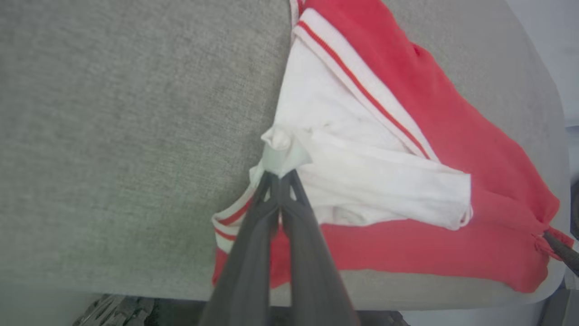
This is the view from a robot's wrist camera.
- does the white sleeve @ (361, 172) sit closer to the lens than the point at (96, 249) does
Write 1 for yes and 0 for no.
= 0
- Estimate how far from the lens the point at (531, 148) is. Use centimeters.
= 27.9
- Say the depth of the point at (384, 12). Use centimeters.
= 14.0
